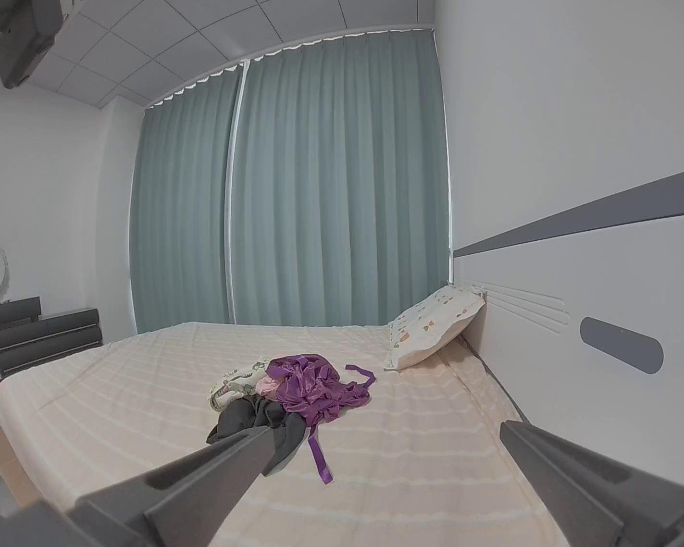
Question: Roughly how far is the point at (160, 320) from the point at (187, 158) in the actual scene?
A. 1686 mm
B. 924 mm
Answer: A. 1686 mm

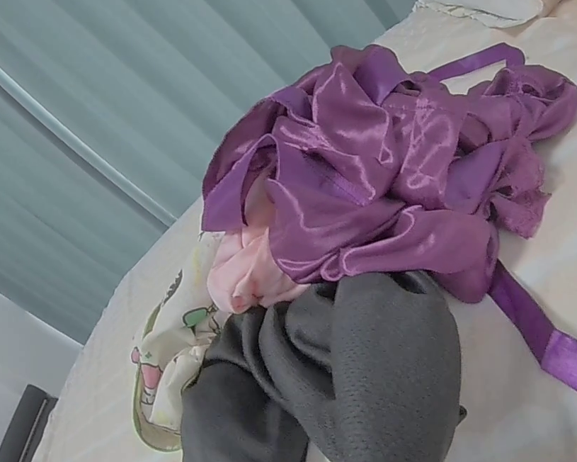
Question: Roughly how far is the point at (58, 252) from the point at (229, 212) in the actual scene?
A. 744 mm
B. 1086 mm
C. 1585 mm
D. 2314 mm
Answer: D. 2314 mm

